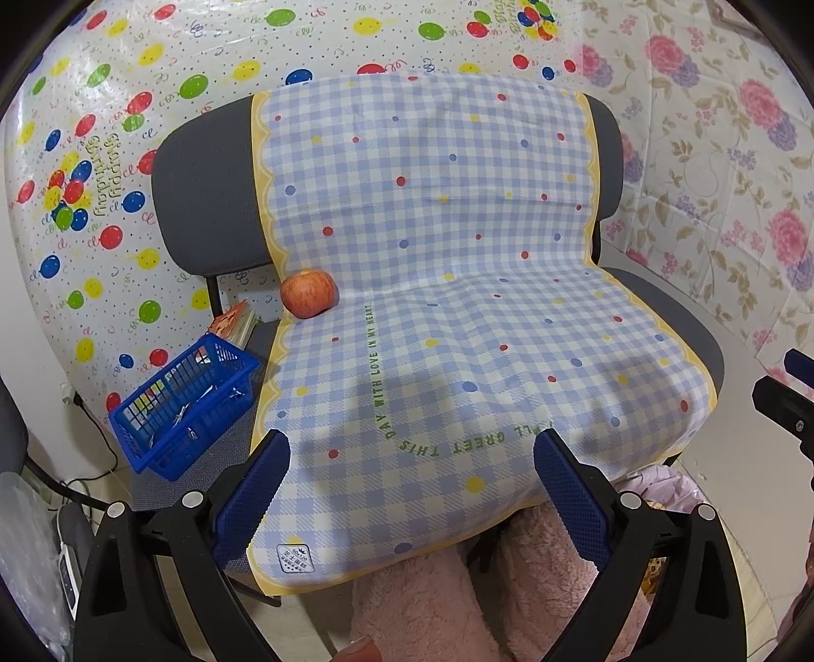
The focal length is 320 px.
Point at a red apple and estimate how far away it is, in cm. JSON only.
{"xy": [309, 293], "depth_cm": 41.6}
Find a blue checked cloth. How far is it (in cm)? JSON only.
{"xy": [445, 198], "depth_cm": 43.4}
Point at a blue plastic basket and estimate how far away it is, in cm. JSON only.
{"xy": [219, 391], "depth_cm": 25.7}
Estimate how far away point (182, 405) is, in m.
0.296
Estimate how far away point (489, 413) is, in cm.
27.1
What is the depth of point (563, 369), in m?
0.316
